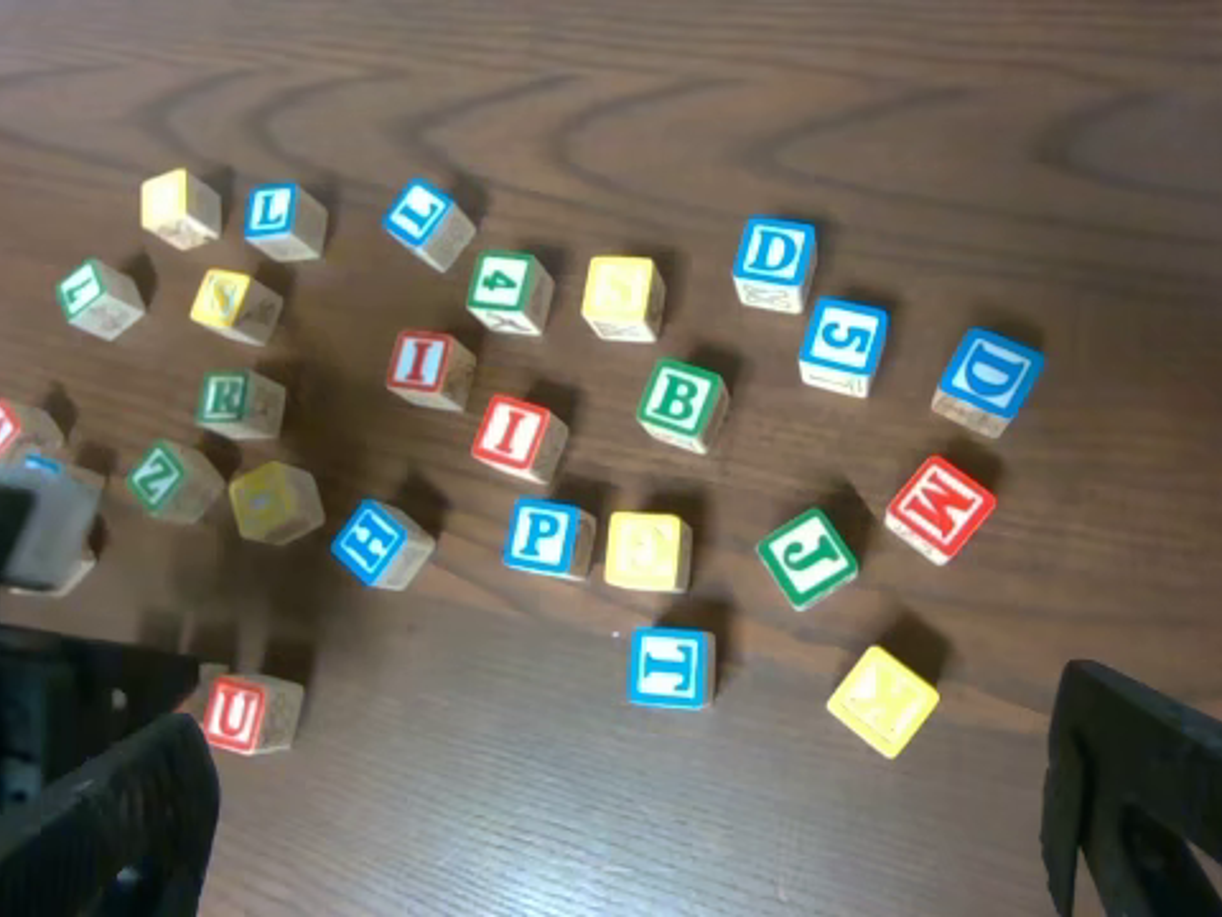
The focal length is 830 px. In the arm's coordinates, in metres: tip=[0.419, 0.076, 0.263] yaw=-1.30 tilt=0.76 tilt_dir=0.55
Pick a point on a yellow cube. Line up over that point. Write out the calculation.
Yellow cube: at (884, 701)
Going straight down, the gripper lands at: (771, 722)
Gap right in the image ≈ 0.044 m
Gap up in the image ≈ 0.008 m
Image right, in the arm's axes = (cos(yaw), sin(yaw)) = (cos(-1.30), sin(-1.30)) = (0.267, -0.964)
Image up, in the arm's axes = (-sin(yaw), cos(yaw)) = (0.964, 0.267)
Move = gap right × image right + gap up × image up = 0.044 × (0.267, -0.964) + 0.008 × (0.964, 0.267) = (0.019, -0.040) m
New position = tip + move = (0.419, 0.076) + (0.019, -0.040) = (0.438, 0.036) m
Distance to move = √(0.019² + (-0.040)²) = 0.044 m
Lined up before the move (within 0.02 m)? 0.044 ≥ 0.02, so no
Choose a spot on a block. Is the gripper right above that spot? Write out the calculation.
Block: at (994, 370)
Going straight down, the gripper lands at: (771, 722)
Gap right in the image ≈ 0.096 m
Gap up in the image ≈ 0.132 m
Image right, in the arm's axes = (cos(yaw), sin(yaw)) = (cos(-1.30), sin(-1.30)) = (0.267, -0.964)
Image up, in the arm's axes = (-sin(yaw), cos(yaw)) = (0.964, 0.267)
Move = gap right × image right + gap up × image up = 0.096 × (0.267, -0.964) + 0.132 × (0.964, 0.267) = (0.153, -0.057) m
New position = tip + move = (0.419, 0.076) + (0.153, -0.057) = (0.572, 0.019) m
Distance to move = √(0.153² + (-0.057)²) = 0.163 m
Lined up (within 0.02 m)? 0.163 ≥ 0.02, so no
